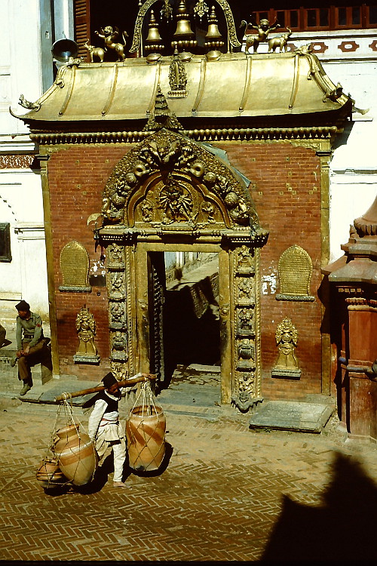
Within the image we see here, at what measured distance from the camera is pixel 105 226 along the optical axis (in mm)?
15648

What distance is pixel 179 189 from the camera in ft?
49.2

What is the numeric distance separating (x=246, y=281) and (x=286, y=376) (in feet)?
6.65

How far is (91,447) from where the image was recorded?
11836mm

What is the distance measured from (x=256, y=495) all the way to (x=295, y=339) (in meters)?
3.99

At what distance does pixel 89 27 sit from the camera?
65.0ft

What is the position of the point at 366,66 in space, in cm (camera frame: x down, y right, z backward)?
(-472, 386, -1669)

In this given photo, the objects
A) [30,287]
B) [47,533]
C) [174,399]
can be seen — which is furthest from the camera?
[30,287]

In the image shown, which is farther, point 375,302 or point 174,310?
point 174,310

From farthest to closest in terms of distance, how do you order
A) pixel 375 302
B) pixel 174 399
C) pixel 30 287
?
pixel 30 287, pixel 174 399, pixel 375 302

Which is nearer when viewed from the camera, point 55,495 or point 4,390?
point 55,495

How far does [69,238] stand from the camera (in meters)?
16.2

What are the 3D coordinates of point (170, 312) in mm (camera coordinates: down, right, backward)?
(831, -516, -21406)

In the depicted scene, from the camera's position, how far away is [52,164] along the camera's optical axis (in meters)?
16.0

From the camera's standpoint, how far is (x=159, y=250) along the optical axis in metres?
15.5

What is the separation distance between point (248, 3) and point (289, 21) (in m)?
1.20

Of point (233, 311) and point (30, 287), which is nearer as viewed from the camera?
point (233, 311)

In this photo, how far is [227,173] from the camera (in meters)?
14.4

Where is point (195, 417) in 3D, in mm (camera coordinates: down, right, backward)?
(2649, 141, -15094)

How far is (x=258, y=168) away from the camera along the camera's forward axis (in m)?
14.8

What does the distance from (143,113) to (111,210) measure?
2.02 meters

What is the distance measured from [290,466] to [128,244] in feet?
18.3

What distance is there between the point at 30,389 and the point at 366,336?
728 centimetres
